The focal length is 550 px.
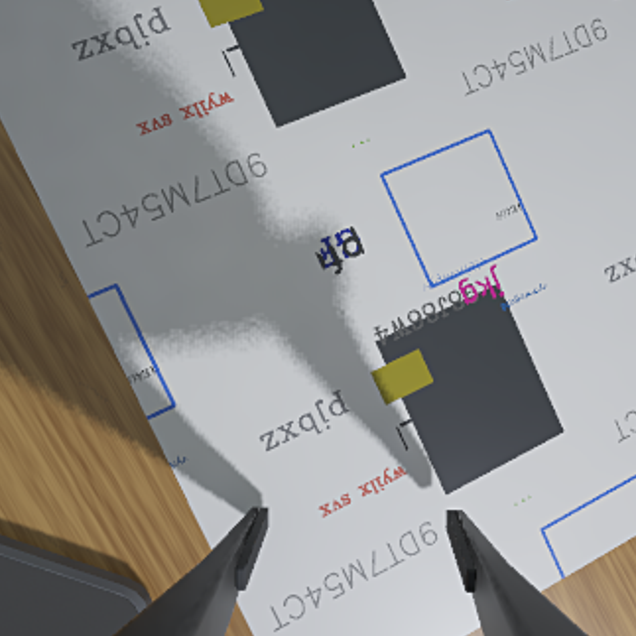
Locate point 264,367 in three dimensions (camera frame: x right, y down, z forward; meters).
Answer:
(-0.015, 0.015, 0.163)

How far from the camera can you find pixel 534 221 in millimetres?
172

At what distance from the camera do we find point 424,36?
0.173 metres

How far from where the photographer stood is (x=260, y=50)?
0.170 meters

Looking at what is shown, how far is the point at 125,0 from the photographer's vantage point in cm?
16.8

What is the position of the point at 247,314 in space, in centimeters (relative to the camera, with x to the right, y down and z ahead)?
(-2.0, -0.1, 16.4)

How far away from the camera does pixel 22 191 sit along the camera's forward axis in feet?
0.533

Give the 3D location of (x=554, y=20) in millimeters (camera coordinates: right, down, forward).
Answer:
(78, -97, 177)

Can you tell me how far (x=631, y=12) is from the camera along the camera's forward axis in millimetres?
179

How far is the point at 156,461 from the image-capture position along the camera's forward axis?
0.159 m

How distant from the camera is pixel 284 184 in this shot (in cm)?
16.7

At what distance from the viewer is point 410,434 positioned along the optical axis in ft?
0.539
